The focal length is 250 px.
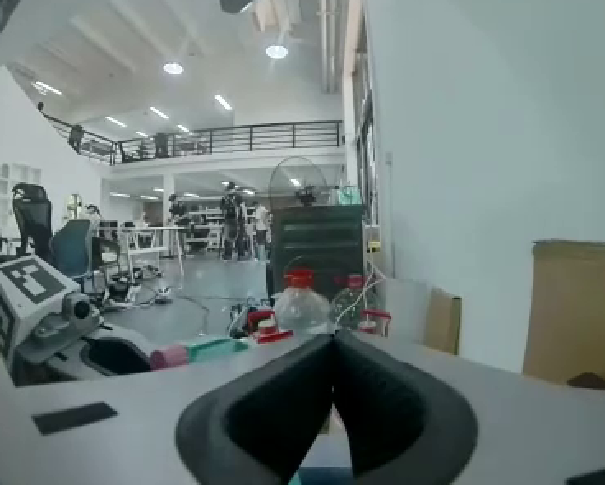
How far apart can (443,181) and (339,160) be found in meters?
5.378

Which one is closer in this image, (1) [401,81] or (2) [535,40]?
(2) [535,40]

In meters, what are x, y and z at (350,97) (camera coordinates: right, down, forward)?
(1.112, -3.481, 5.286)

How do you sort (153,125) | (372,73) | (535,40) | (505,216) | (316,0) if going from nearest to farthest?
(535,40) → (505,216) → (372,73) → (316,0) → (153,125)

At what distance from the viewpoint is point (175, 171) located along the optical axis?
615.3 centimetres

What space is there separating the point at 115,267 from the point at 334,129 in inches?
214.12

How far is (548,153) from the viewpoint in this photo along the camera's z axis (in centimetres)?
34.3

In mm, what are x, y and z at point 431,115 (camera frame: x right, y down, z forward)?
(547, -536, 885)

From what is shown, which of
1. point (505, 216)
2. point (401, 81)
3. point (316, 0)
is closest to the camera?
point (505, 216)

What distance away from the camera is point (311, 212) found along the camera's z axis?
126.8cm

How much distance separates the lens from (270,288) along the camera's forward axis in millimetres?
1356

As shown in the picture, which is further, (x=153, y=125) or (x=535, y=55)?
(x=153, y=125)

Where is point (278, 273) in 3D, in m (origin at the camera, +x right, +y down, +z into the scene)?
(-0.124, 0.162, 1.299)

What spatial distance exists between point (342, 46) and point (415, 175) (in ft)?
15.905

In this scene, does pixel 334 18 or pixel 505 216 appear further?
pixel 334 18

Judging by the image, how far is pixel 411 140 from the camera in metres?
1.166

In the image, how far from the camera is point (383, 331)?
806 millimetres

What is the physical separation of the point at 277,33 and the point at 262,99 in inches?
67.89

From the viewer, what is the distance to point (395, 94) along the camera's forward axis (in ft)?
4.438

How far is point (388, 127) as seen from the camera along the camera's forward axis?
1603mm

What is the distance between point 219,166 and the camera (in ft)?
20.046

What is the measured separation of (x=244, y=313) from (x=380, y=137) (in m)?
1.765

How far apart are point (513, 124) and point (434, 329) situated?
811mm
